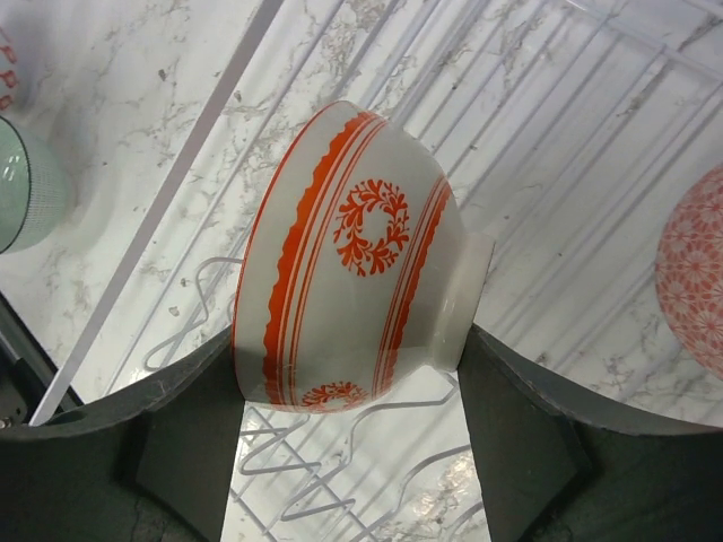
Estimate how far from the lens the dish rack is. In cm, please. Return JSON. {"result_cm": 23.9}
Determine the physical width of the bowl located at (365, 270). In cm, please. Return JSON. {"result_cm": 6.7}
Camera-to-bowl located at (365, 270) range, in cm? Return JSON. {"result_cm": 11.5}
